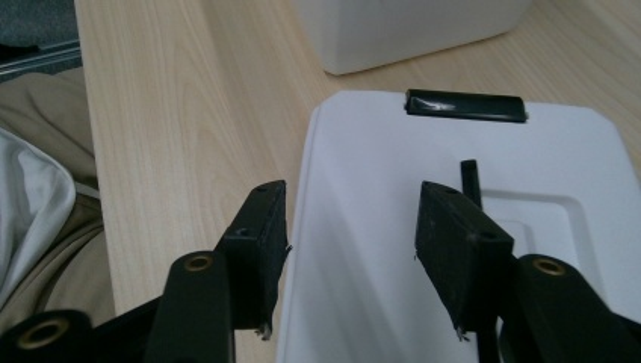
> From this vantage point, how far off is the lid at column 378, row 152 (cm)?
about 18.3 cm
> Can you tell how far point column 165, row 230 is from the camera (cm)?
about 19.4 cm
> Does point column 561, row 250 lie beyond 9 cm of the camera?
yes
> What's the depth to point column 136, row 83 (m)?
about 0.239 m
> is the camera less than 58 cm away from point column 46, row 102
yes
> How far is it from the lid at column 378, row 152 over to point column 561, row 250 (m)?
about 0.104 m
